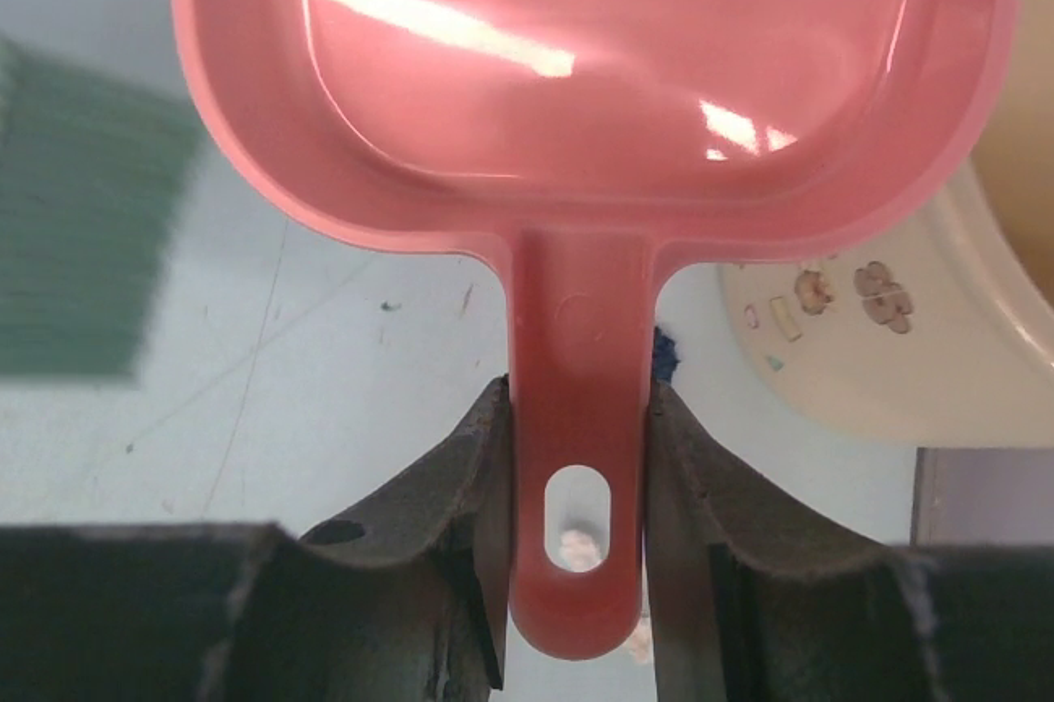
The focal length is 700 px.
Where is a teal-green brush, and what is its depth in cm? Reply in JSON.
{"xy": [46, 151], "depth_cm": 22.8}
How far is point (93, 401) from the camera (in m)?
0.380
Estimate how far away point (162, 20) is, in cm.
43.4
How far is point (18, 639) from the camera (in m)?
0.031
